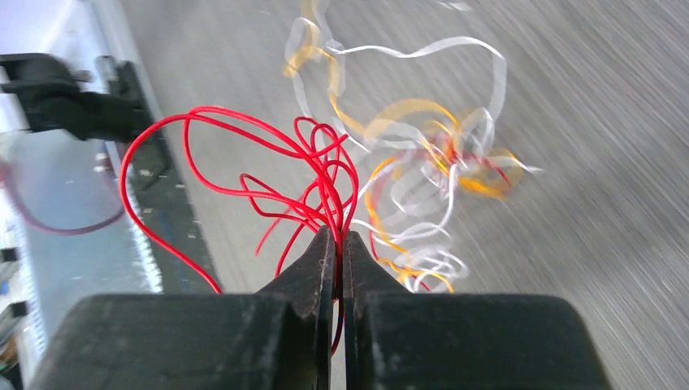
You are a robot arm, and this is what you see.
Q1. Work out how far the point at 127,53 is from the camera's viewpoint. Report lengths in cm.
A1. approx. 53.9 cm

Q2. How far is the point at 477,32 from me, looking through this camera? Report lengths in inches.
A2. approx. 11.3 in

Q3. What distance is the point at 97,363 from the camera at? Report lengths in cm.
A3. approx. 3.1 cm

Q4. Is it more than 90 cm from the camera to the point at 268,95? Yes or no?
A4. no

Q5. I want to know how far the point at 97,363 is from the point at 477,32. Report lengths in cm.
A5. approx. 32.4 cm

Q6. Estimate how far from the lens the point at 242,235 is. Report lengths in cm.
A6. approx. 40.7 cm

